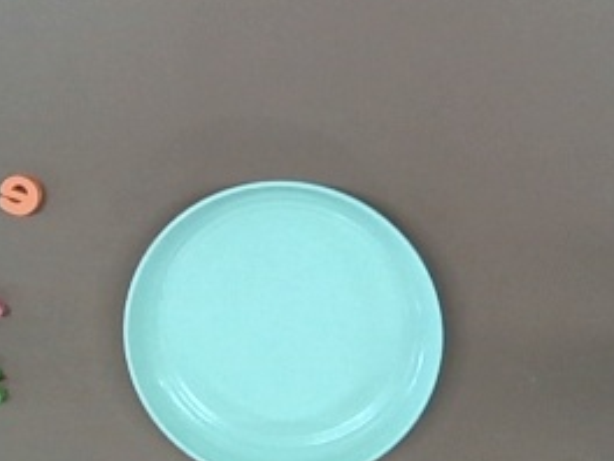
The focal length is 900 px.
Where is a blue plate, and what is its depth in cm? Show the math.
Pixel: (282, 308)
Edge pixels: (124, 334), (440, 334)
Size in the image = 440 - 124 = 316 px
Actual size: about 19.7 cm
Depth = focal length * actual size / size in the image = 900 * 19.7 / 316 = 56.1 cm
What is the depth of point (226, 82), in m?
0.556
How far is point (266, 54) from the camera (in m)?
0.552
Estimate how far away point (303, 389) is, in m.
0.583
